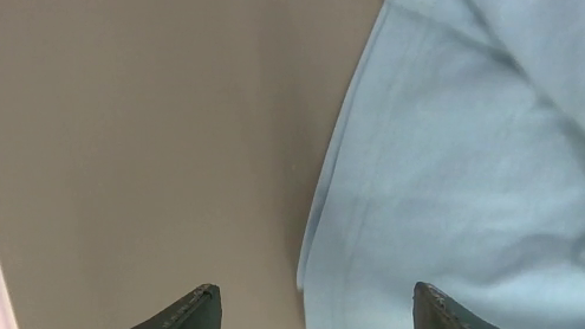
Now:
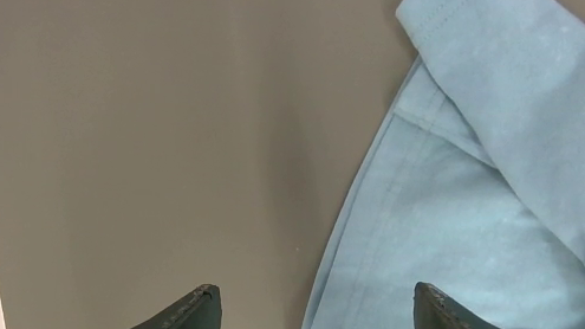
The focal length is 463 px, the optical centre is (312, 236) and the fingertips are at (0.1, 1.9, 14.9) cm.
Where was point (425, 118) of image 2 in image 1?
[424, 2]
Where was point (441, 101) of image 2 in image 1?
out of view
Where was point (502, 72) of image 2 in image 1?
out of view
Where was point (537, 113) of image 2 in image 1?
out of view
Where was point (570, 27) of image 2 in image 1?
out of view
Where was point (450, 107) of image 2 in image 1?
out of view
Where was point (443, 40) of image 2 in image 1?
out of view
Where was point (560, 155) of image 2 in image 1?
[580, 23]
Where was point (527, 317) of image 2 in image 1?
[546, 221]
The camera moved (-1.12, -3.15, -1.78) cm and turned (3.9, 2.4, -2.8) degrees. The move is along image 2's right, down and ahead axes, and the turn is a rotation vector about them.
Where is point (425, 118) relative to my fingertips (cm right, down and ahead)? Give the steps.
Match in image 1: (424, 2)
Lens distortion: small
Without the rotation = (424, 2) rotated by (-3.9, -2.4, 2.8) degrees = (411, 47)
Disparity in y = 47 - 118 = -71 px
Pixels from centre = 47 - 236 = -189 px
Depth = (focal length * move down - pixels from centre * move ahead) / disparity = (463 * (-3.15) - (-189) * (-1.78)) / (-71) = (-1458.45 - 336.42) / (-71) = -1794.87 / (-71) = 25.3 cm
Right of the camera = (x - centre x) * depth / focal length = (425 - 312) * 25.3 / 463 = 6.2 cm
Down from the camera = (y - centre y) * depth / focal length = (118 - 236) * 25.3 / 463 = -6.4 cm
From the fingertips = (right, down, depth) - fingertips = (6.2, -6.4, 25.3) - (0.1, 1.9, 14.9) = (6.1, -8.3, 10.4) cm
If I closed now, would that point be between the fingertips? no
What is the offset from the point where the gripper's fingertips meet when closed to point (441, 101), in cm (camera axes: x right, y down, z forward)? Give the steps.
Match in image 1: out of view, so can't triangulate
Depth by eye ~ 24.9 cm
Right of the camera = (x - centre x) * depth / focal length = (441 - 312) * 24.9 / 463 = 6.9 cm
Down from the camera = (y - centre y) * depth / focal length = (101 - 236) * 24.9 / 463 = -7.3 cm
From the fingertips = (right, down, depth) - fingertips = (6.9, -7.3, 24.9) - (0.1, 1.9, 14.9) = (6.8, -9.2, 10.0) cm
If I closed now, would that point be between the fingertips? no
